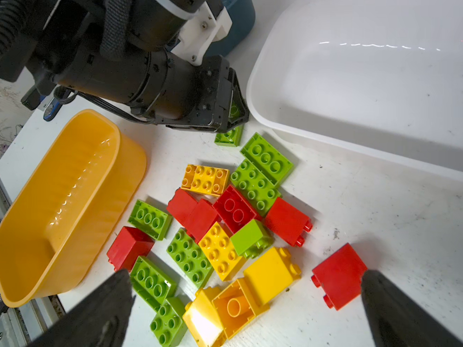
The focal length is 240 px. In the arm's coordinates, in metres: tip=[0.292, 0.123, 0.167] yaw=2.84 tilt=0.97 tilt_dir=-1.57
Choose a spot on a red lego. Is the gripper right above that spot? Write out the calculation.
Red lego: pixel (337, 275)
Spot straight below the gripper: (308, 272)
Offset right in the picture ≈ 0.028 m
Offset up in the picture ≈ -0.002 m
Picture right, in the arm's axes = (cos(yaw), sin(yaw)) = (cos(2.84), sin(2.84)) = (-0.955, 0.297)
Picture up, in the arm's axes = (-sin(yaw), cos(yaw)) = (-0.297, -0.955)
Move = offset right * picture right + offset up * picture up = 0.028 * (-0.955, 0.297) + (-0.002) * (-0.297, -0.955) = (-0.026, 0.010) m
Goal = tip + move = (0.292, 0.123) + (-0.026, 0.010) = (0.266, 0.133) m
Length of the move = sqrt((-0.026)^2 + 0.010^2) = 0.028 m
Lined up (within 0.02 m)? 0.028 >= 0.02, so no
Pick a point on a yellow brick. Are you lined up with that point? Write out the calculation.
Yellow brick: pixel (273, 272)
Spot straight below the gripper: (308, 272)
Offset right in the picture ≈ -0.025 m
Offset up in the picture ≈ 0.001 m
Picture right, in the arm's axes = (cos(yaw), sin(yaw)) = (cos(2.84), sin(2.84)) = (-0.955, 0.297)
Picture up, in the arm's axes = (-sin(yaw), cos(yaw)) = (-0.297, -0.955)
Move = offset right * picture right + offset up * picture up = -0.025 * (-0.955, 0.297) + 0.001 * (-0.297, -0.955) = (0.024, -0.008) m
Goal = tip + move = (0.292, 0.123) + (0.024, -0.008) = (0.316, 0.115) m
Length of the move = sqrt(0.024^2 + (-0.008)^2) = 0.025 m
Lined up (within 0.02 m)? 0.025 >= 0.02, so no
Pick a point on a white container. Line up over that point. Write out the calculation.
White container: pixel (426, 77)
Spot straight below the gripper: (308, 272)
Offset right in the picture ≈ 0.143 m
Offset up in the picture ≈ 0.170 m
Picture right, in the arm's axes = (cos(yaw), sin(yaw)) = (cos(2.84), sin(2.84)) = (-0.955, 0.297)
Picture up, in the arm's axes = (-sin(yaw), cos(yaw)) = (-0.297, -0.955)
Move = offset right * picture right + offset up * picture up = 0.143 * (-0.955, 0.297) + 0.170 * (-0.297, -0.955) = (-0.187, -0.120) m
Goal = tip + move = (0.292, 0.123) + (-0.187, -0.120) = (0.105, 0.003) m
Length of the move = sqrt((-0.187)^2 + (-0.120)^2) = 0.222 m
Lined up already (within 0.02 m)? 0.222 >= 0.02, so no
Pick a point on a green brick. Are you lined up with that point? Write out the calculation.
Green brick: pixel (184, 251)
Spot straight below the gripper: (308, 272)
Offset right in the picture ≈ -0.140 m
Offset up in the picture ≈ 0.020 m
Picture right, in the arm's axes = (cos(yaw), sin(yaw)) = (cos(2.84), sin(2.84)) = (-0.955, 0.297)
Picture up, in the arm's axes = (-sin(yaw), cos(yaw)) = (-0.297, -0.955)
Move = offset right * picture right + offset up * picture up = -0.140 * (-0.955, 0.297) + 0.020 * (-0.297, -0.955) = (0.128, -0.061) m
Goal = tip + move = (0.292, 0.123) + (0.128, -0.061) = (0.420, 0.062) m
Length of the move = sqrt(0.128^2 + (-0.061)^2) = 0.142 m
Lined up (within 0.02 m)? 0.142 >= 0.02, so no
